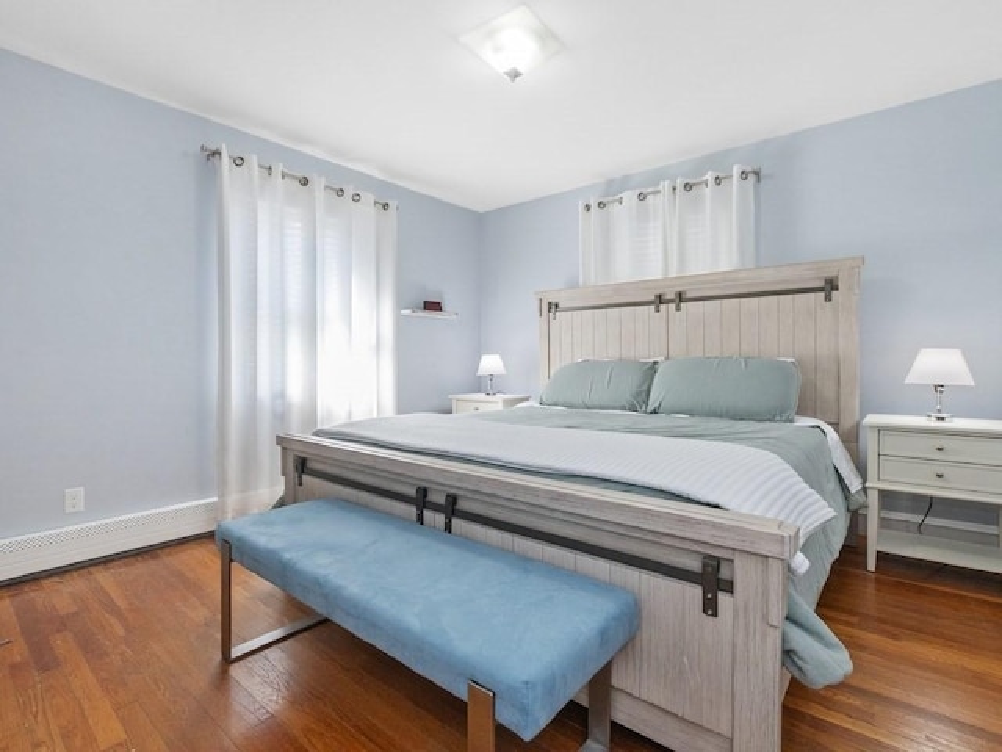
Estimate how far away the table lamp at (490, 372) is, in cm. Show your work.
Endpoints: (491, 353), (491, 396)
Real span ~ 35.0 cm
Span in pixels = 396 - 353 = 43 px
Focal length ~ 500 px
Distance = focal length * real span / span in pixels = 500 * 35.0 / 43 = 407.0 cm
